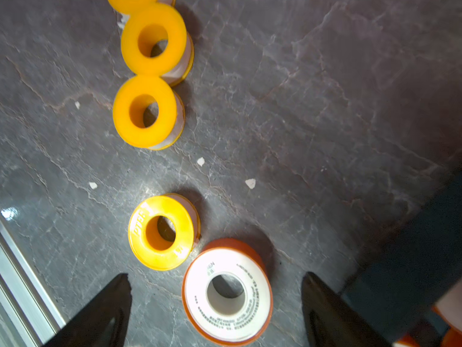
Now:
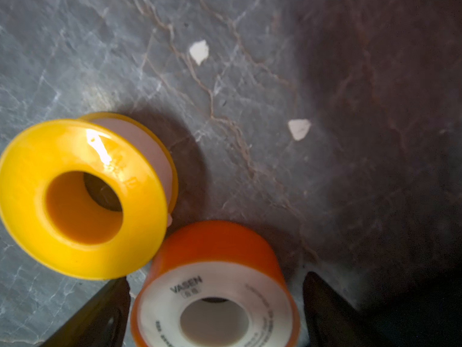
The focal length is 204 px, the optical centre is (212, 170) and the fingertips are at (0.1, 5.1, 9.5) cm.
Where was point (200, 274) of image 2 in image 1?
[213, 260]
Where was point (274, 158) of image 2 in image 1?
[243, 199]
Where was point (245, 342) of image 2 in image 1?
[245, 309]
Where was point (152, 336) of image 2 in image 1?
[193, 307]
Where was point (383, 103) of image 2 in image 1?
[285, 164]
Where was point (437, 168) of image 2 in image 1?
[330, 188]
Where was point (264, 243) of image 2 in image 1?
[249, 247]
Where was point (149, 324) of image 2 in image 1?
[191, 298]
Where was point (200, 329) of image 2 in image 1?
[219, 302]
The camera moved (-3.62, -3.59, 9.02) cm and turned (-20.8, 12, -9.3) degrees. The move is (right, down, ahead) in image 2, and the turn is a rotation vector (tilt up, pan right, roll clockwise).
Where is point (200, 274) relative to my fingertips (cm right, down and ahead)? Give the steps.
Same point in image 1: (213, 260)
Lens distortion: small
Without the rotation = (213, 260) rotated by (20.8, -12, 9.3) degrees = (163, 178)
Shift in y = 178 - 274 = -96 px
Pixels from centre = 178 - 170 = 8 px
Depth = (focal length × move down - pixels from centre × move ahead) / shift = (204 × (-3.59) - 8 × 9.02) / (-96) = (-732.36 - 72.16) / (-96) = -804.52 / (-96) = 8.4 cm
Right of the camera ≈ -0.5 cm
Down from the camera ≈ 4.0 cm
From the fingertips = (right, down, depth) - fingertips = (-0.5, 4.0, 8.4) - (0.1, 5.1, 9.5) = (-0.6, -1.1, -1.1) cm
Between the fingers? maybe
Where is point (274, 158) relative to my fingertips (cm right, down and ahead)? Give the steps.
Same point in image 1: (243, 199)
Lens distortion: small
Without the rotation = (243, 199) rotated by (20.8, -12, 9.3) degrees = (201, 125)
Shift in x = 201 - 274 = -73 px
Pixels from centre = 201 - 212 = -11 px
Depth = (focal length × move right - pixels from centre × move ahead) / shift = (204 × (-3.62) - (-11) × 9.02) / (-73) = (-738.48 - (-99.22)) / (-73) = -639.26 / (-73) = 8.8 cm
Right of the camera = (x - centre x) × depth / focal length = (274 - 212) × 8.8 / 204 = 2.7 cm
Down from the camera = (y - centre y) × depth / focal length = (158 - 170) × 8.8 / 204 = -0.5 cm
From the fingertips = (right, down, depth) - fingertips = (2.7, -0.5, 8.8) - (0.1, 5.1, 9.5) = (2.6, -5.6, -0.7) cm
Between the fingers? no
